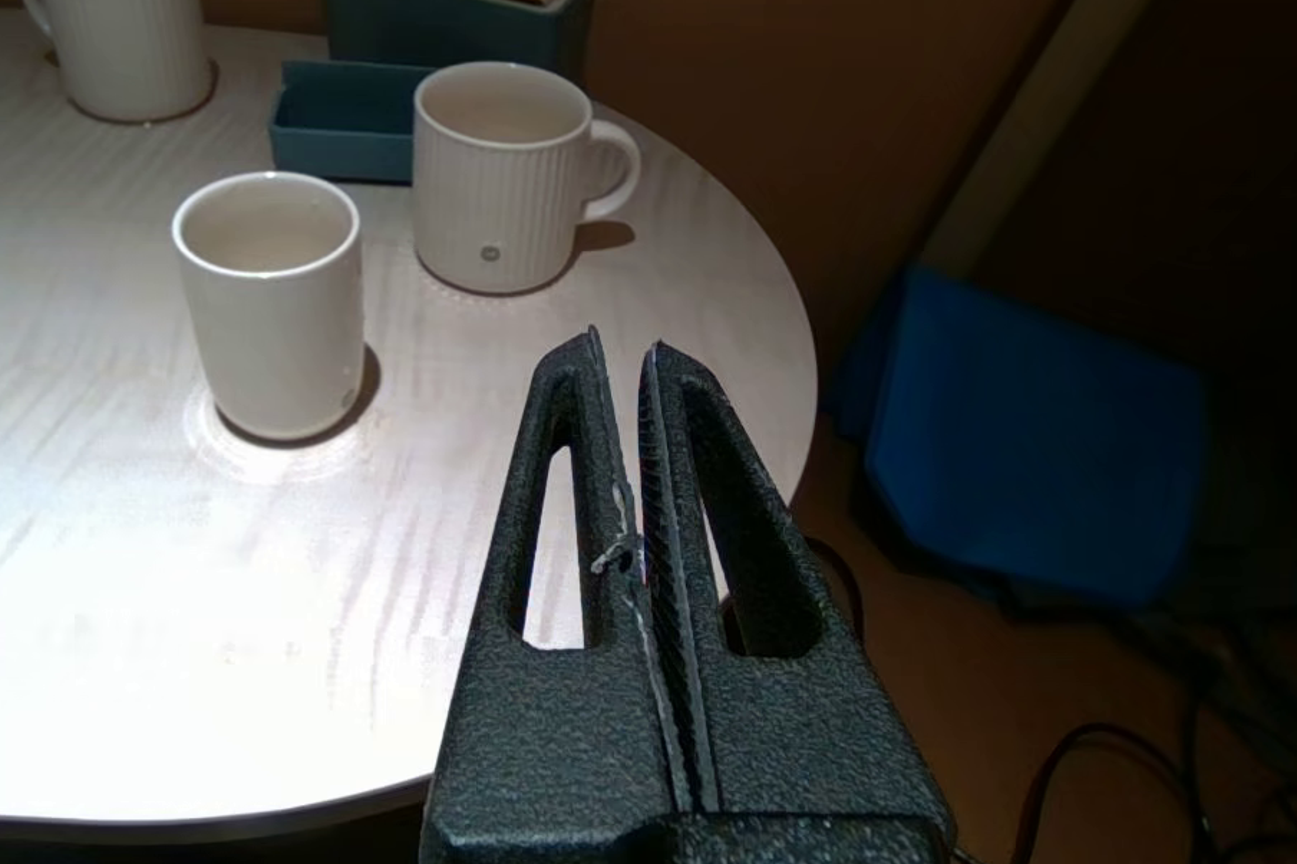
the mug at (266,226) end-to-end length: 4.5 in
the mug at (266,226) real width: 2.6 in
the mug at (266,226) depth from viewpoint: 15.5 in
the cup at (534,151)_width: 4.9 in
